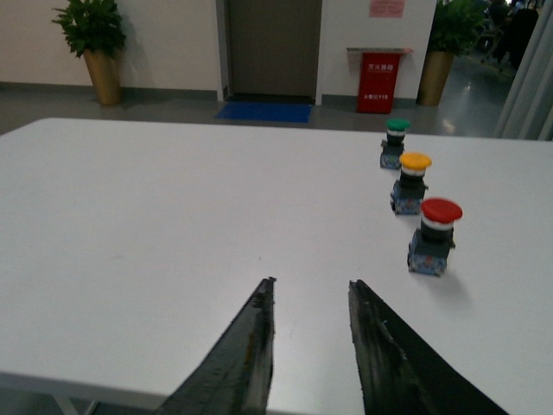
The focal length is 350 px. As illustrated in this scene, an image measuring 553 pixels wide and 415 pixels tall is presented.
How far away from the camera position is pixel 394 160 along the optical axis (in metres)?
0.562

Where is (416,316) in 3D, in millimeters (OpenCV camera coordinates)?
(126, 94, 308)

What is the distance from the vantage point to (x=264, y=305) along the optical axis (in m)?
0.084

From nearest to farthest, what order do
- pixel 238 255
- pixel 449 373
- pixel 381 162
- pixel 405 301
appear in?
pixel 449 373 → pixel 405 301 → pixel 238 255 → pixel 381 162

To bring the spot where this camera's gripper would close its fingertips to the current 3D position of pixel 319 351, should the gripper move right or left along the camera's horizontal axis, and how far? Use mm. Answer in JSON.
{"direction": "right", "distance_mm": 26}

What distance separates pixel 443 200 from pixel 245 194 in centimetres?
26.6

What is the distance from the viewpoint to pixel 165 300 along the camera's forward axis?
32.6 centimetres

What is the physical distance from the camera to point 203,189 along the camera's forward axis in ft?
1.663

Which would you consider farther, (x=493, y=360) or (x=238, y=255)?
(x=238, y=255)

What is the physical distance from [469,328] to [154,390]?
0.865ft

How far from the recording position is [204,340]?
28.9cm

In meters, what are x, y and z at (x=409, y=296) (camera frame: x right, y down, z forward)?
(0.126, 0.081, 0.328)

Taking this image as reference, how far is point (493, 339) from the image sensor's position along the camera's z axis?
28.7 cm

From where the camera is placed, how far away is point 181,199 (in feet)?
1.591

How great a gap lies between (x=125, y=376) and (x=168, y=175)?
1.130 feet

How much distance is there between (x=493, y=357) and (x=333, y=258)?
6.54 inches

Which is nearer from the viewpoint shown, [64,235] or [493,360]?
[493,360]

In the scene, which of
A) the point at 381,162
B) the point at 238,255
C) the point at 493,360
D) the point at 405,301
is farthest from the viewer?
the point at 381,162

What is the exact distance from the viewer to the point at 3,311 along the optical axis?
31.5 cm

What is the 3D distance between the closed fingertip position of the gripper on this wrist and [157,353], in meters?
0.227

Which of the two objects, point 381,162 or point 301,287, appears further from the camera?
point 381,162

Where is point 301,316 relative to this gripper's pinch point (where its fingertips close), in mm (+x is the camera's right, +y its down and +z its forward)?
(14, 72, 210)

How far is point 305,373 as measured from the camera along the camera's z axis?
26.3cm

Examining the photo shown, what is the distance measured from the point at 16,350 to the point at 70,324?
41 millimetres

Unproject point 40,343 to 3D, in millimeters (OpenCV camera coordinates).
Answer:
(-200, 111, 287)

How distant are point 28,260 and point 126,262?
0.361 ft

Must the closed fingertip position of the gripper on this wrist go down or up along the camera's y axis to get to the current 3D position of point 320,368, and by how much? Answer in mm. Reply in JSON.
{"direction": "down", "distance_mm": 100}
